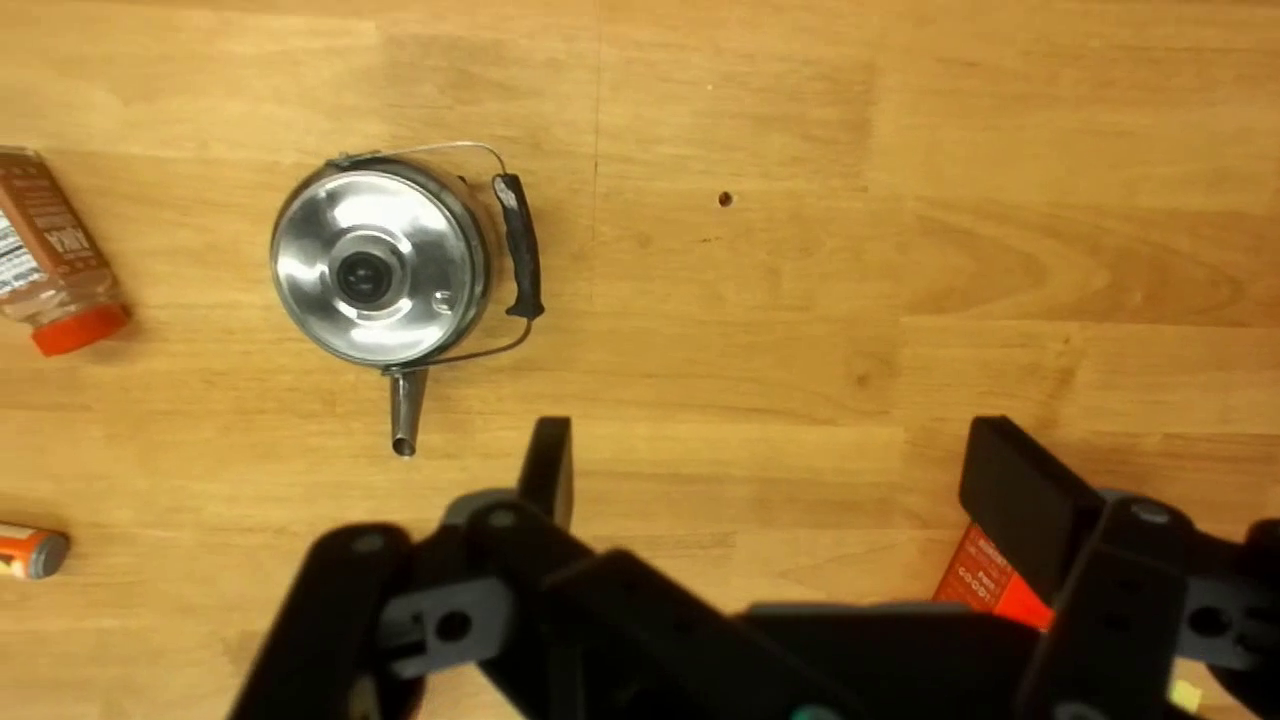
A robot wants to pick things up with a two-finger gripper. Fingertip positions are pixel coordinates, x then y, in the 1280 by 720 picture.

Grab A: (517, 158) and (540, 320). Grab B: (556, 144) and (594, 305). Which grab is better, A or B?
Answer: A

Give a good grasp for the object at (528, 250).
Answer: [[495, 161], [544, 318]]

